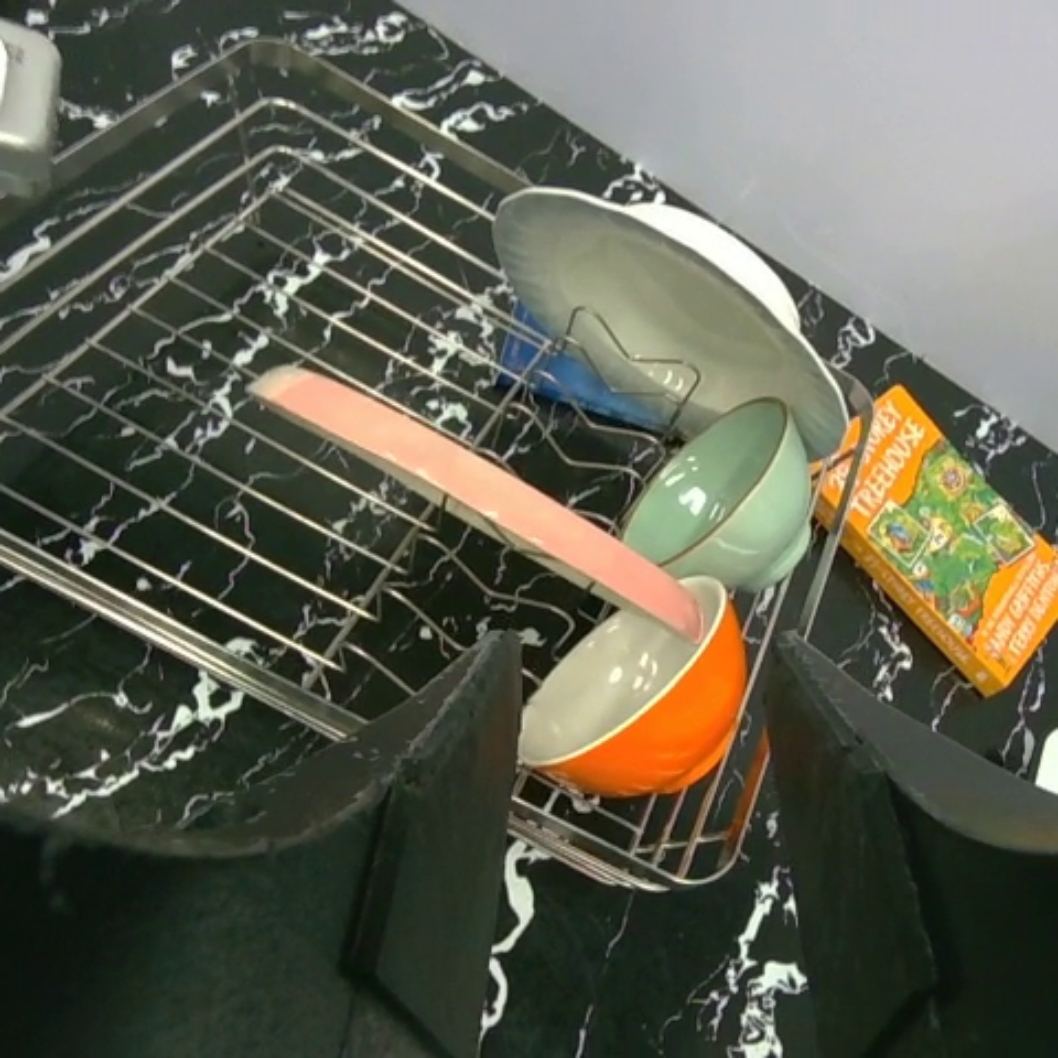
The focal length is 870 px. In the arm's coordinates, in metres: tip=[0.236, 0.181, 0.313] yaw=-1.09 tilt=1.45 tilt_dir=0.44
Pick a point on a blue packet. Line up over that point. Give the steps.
Blue packet: at (567, 380)
Where the gripper would land: (434, 925)
Gap right in the image ≈ 0.041 m
Gap up in the image ≈ 0.326 m
Image right, in the arm's axes = (cos(yaw), sin(yaw)) = (cos(-1.09), sin(-1.09)) = (0.462, -0.887)
Image up, in the arm's axes = (-sin(yaw), cos(yaw)) = (0.887, 0.462)
Move = gap right × image right + gap up × image up = 0.041 × (0.462, -0.887) + 0.326 × (0.887, 0.462) = (0.308, 0.114) m
New position = tip + move = (0.236, 0.181) + (0.308, 0.114) = (0.544, 0.295) m
Length of the move = √(0.308² + 0.114²) = 0.328 m
Lined up before moving (within 0.02 m)? 0.328 ≥ 0.02, so no
